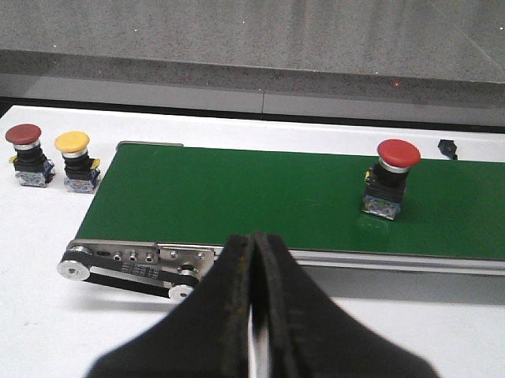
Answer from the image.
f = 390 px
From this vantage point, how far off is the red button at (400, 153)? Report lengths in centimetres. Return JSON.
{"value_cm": 36.1}
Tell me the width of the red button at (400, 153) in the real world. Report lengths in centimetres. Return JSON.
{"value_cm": 3.7}
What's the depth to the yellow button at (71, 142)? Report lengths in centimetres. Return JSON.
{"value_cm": 45.8}
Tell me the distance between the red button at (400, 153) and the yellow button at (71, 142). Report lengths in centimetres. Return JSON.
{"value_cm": 36.4}
